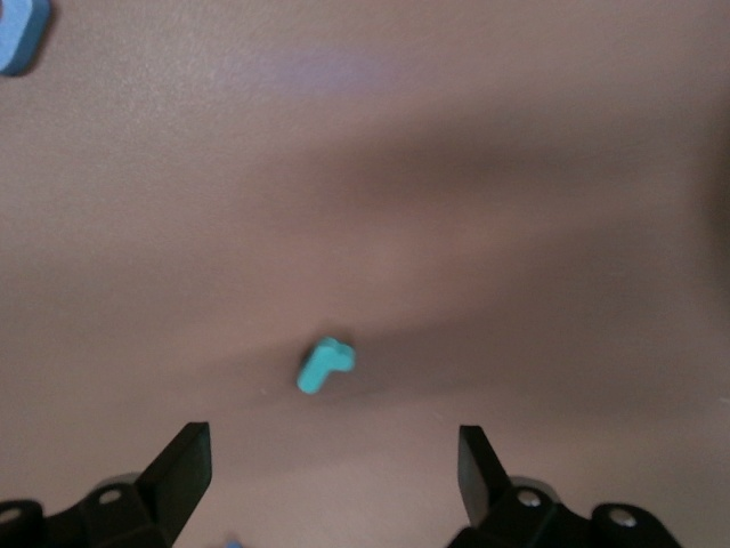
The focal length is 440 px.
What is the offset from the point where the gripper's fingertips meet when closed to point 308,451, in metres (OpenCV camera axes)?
(-0.017, 0.024, 0.046)

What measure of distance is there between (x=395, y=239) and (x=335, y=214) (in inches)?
0.99

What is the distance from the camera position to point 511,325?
0.19 m

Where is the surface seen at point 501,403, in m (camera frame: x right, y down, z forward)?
(0.061, 0.058, 0.201)

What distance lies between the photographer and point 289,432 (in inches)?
8.11

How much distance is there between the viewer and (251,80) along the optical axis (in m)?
0.15

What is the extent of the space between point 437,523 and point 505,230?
157 millimetres

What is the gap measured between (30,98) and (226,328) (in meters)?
0.11

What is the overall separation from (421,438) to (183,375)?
11.3 centimetres

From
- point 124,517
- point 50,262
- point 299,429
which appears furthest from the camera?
point 299,429

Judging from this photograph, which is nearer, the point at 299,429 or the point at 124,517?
the point at 124,517

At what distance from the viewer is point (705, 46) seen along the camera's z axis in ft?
0.49

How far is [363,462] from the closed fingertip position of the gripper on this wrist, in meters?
0.06

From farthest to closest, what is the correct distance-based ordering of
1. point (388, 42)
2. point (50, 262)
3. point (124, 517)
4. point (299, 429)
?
point (299, 429) → point (50, 262) → point (388, 42) → point (124, 517)

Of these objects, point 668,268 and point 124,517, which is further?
point 668,268

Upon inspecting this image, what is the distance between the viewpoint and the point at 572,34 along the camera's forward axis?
0.489 ft

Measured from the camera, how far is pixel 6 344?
0.19 m

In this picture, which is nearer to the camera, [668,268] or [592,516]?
[592,516]

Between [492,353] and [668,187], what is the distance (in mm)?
94

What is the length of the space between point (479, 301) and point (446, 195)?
0.154ft

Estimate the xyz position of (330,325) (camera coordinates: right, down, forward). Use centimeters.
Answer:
(-1.6, 2.1, 18.7)

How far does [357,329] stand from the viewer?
0.19 meters

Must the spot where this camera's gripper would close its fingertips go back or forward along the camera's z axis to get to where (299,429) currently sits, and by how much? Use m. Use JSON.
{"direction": "forward", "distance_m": 0.042}

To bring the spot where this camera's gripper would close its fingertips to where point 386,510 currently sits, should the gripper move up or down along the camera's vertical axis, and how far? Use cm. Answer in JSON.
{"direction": "down", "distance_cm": 6.0}

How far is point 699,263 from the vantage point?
17.8 centimetres

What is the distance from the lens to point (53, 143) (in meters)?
0.16

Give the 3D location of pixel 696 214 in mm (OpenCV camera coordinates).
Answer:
(128, -24, 171)
